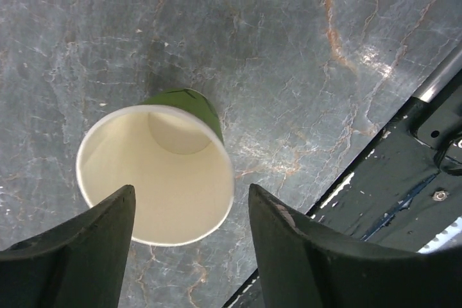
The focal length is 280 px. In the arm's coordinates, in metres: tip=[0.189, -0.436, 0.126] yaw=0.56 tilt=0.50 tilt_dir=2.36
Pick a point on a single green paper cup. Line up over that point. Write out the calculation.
Single green paper cup: pixel (155, 173)
Spot straight below the gripper: (207, 127)
Gap right in the picture ≈ -0.037 m
Gap up in the picture ≈ -0.024 m
Picture right, in the arm's axes = (cos(yaw), sin(yaw)) = (cos(0.56), sin(0.56)) = (0.847, 0.531)
Picture up, in the arm's axes = (-sin(yaw), cos(yaw)) = (-0.531, 0.847)
Move = gap right · picture right + gap up · picture up = -0.037 · (0.847, 0.531) + (-0.024) · (-0.531, 0.847) = (-0.019, -0.040) m
Target = tip + move = (0.189, -0.436) + (-0.019, -0.040) = (0.170, -0.476) m
Distance to move = √((-0.019)² + (-0.040)²) = 0.044 m
Lined up to begin with (within 0.02 m)? 0.044 ≥ 0.02, so no
